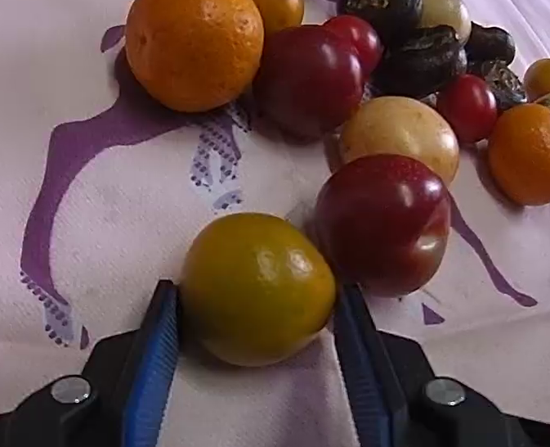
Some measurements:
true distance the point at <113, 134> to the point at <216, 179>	36mm.
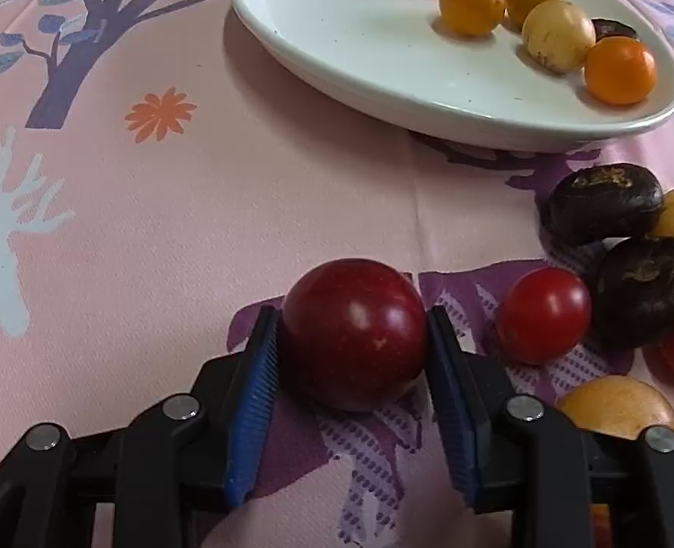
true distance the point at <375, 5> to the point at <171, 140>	151mm.
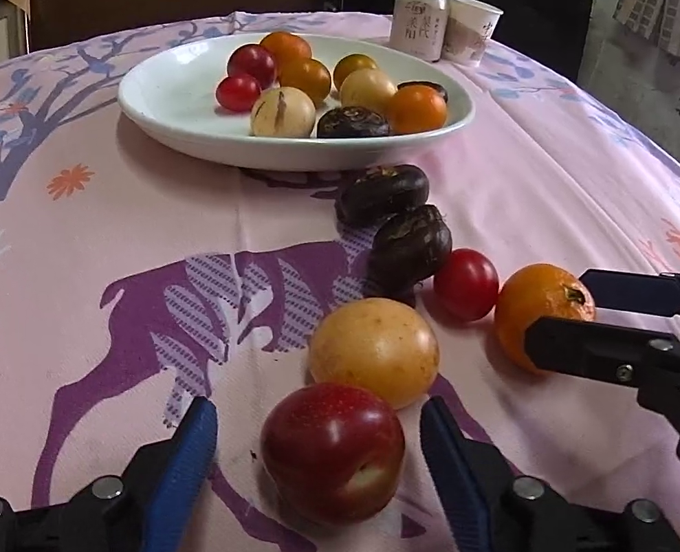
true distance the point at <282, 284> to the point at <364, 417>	90mm.
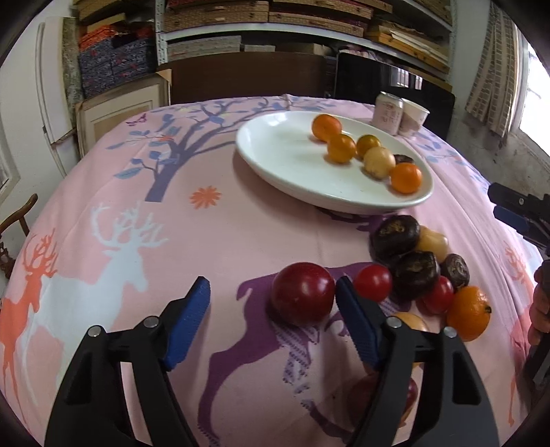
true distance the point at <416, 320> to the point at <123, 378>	191mm.
